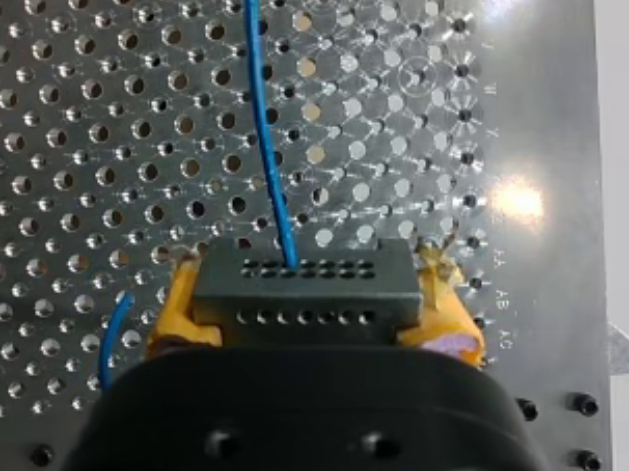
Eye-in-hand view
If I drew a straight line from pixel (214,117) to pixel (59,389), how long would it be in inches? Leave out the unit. 6.3
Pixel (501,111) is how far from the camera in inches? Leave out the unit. 11.9
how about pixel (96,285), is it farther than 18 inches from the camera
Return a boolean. False
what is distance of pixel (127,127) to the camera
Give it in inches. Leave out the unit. 12.0
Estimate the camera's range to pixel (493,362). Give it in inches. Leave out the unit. 12.5
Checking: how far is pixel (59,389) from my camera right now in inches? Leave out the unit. 12.6
